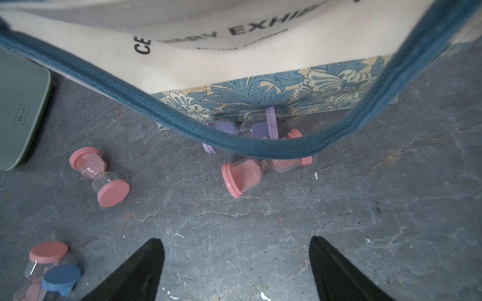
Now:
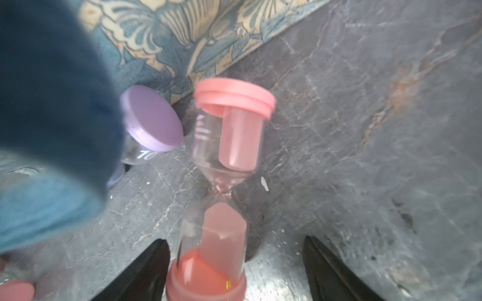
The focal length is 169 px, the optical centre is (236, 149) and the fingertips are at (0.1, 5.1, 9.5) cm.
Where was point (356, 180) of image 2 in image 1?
[361, 187]
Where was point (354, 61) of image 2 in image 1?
[376, 136]
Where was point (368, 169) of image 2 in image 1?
[368, 184]
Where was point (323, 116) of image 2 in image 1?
[355, 154]
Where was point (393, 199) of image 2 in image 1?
[375, 200]
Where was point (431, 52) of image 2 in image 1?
[407, 146]
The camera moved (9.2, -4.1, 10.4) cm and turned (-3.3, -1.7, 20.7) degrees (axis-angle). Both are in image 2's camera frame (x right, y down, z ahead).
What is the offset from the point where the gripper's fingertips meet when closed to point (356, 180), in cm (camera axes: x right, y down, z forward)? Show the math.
In image 1: (361, 187)
Lens distortion: small, but non-square pixels can throw off triangulation
Depth by eye ≈ 9.1 cm
Right of the camera ≈ 6.5 cm
Down from the camera ≈ 1.5 cm
From the fingertips = (right, down, depth) − fingertips = (6.5, 1.5, 9.1) − (0.1, 5.1, 9.5) = (6.4, -3.6, -0.4) cm
Between the fingers? no
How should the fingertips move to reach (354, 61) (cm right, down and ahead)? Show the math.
In image 1: (376, 136)
Lens distortion: small
Corrected for the turn = (376, 136) rotated by (3.3, 1.7, -20.7) degrees = (371, 74)
Shift in x = 371 − 354 = 17 px
Pixels from centre = 371 − 236 = 135 px
Depth = (focal length × move right − pixels from centre × move ahead) ÷ shift = (169 × 9.2 − 135 × 10.4) ÷ 17 = (1554.8 − 1404) ÷ 17 = 150.8 ÷ 17 = 8.9 cm
Right of the camera ≈ 6.3 cm
Down from the camera ≈ -4.3 cm
From the fingertips = (right, down, depth) − fingertips = (6.3, -4.3, 8.9) − (0.1, 5.1, 9.5) = (6.2, -9.4, -0.6) cm
Between the fingers? no
